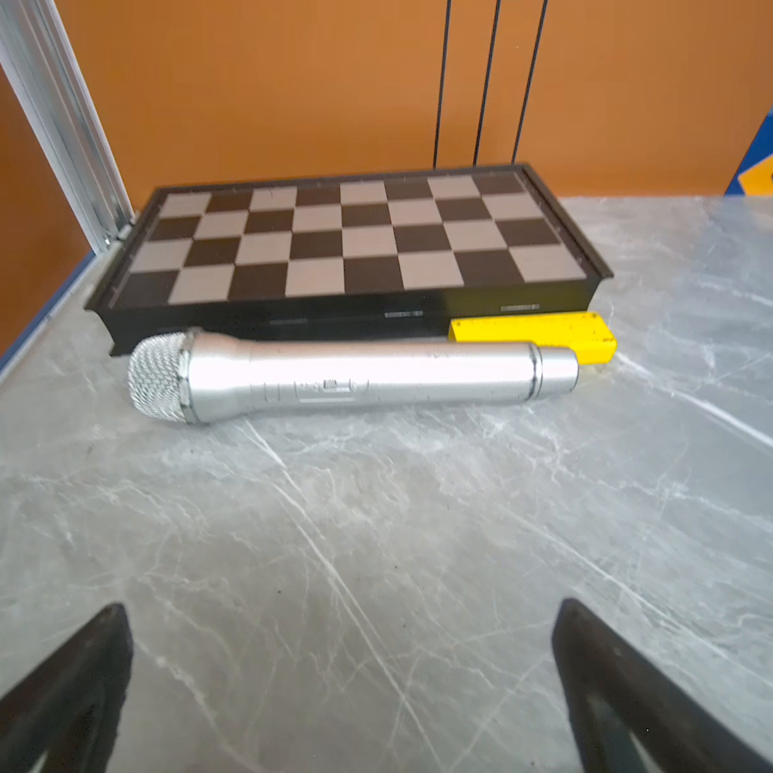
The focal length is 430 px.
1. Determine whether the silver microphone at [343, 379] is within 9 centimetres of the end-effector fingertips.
nope
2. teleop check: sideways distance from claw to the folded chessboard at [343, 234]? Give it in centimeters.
0.1 centimetres left
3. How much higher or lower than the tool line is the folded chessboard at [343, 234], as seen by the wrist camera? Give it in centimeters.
3.7 centimetres up
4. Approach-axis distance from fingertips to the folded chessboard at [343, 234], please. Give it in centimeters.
25.0 centimetres
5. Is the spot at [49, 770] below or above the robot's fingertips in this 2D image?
below
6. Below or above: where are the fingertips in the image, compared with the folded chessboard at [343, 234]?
below
